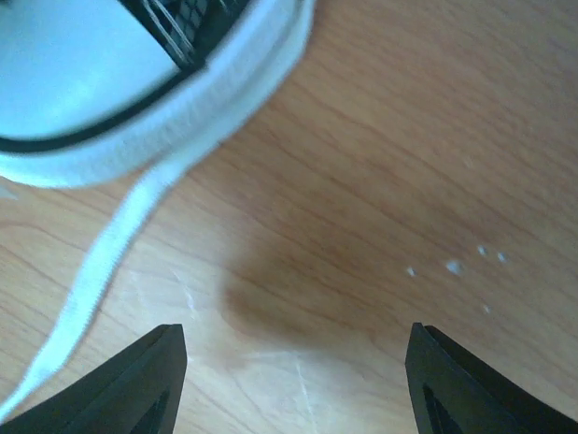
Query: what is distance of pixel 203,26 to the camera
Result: 8.1 cm.
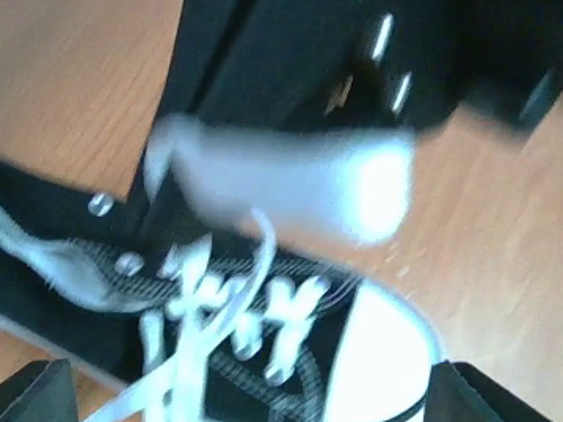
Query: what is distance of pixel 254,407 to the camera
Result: 25.4 cm.
